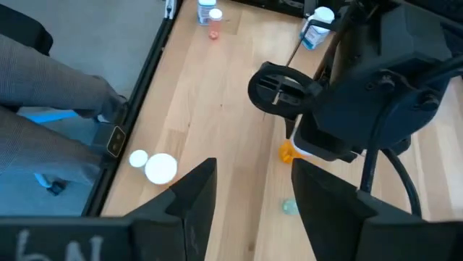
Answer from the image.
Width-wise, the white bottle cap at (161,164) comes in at 45 millimetres.
